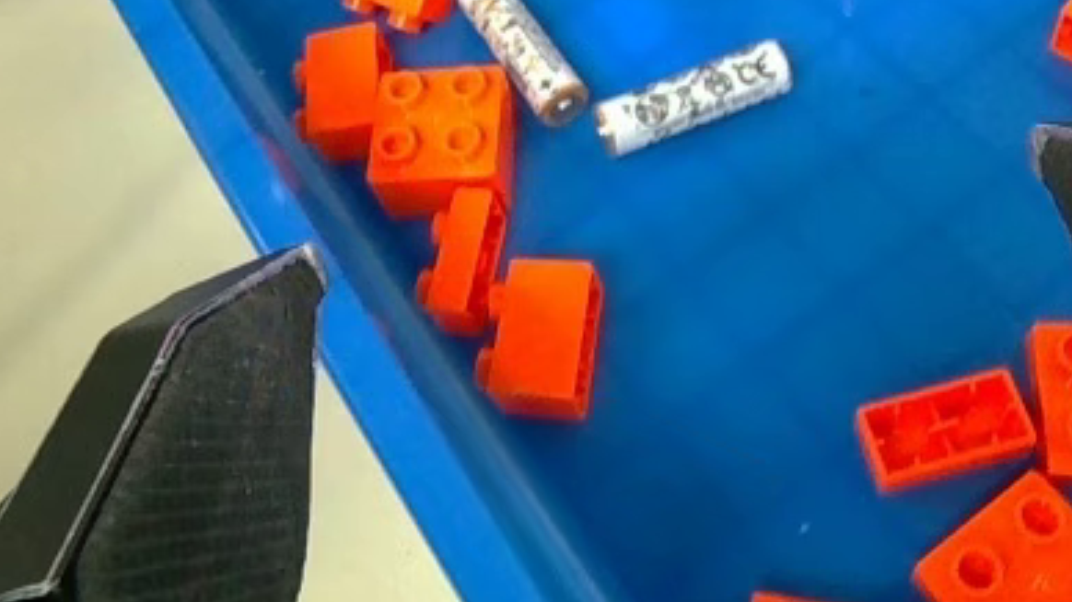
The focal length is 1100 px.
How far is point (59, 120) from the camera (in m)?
0.286
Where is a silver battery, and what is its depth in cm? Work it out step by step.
Location: (725, 86)
Opposite edges: (601, 132), (785, 63)
Size in pixels = sqrt((785 - 601)^2 + (132 - 63)^2) = 197 px
Real size ≈ 4.6 cm
Distance = focal length * real size / size in pixels = 1100 * 4.6 / 197 = 25.7 cm
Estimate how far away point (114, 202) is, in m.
0.270
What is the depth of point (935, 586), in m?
0.191
